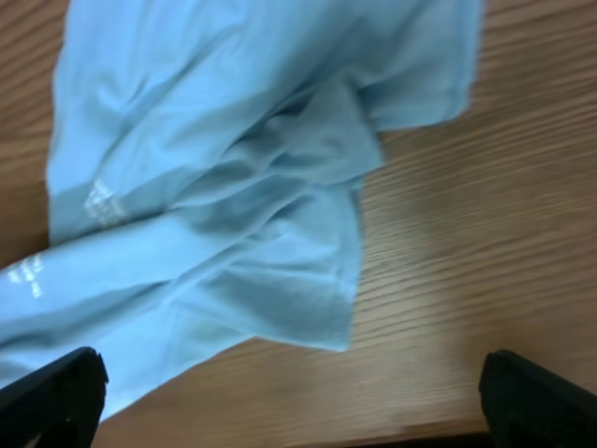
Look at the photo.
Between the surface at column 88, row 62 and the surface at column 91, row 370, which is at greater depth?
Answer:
surface at column 88, row 62
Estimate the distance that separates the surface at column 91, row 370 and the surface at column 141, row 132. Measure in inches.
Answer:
7.8
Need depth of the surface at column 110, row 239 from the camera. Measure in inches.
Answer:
11.3
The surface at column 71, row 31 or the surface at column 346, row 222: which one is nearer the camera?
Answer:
surface at column 71, row 31
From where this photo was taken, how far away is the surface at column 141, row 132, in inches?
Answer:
10.1
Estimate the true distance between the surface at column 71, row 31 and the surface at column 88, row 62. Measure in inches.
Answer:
0.7
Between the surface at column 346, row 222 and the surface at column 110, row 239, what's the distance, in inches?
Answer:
6.7
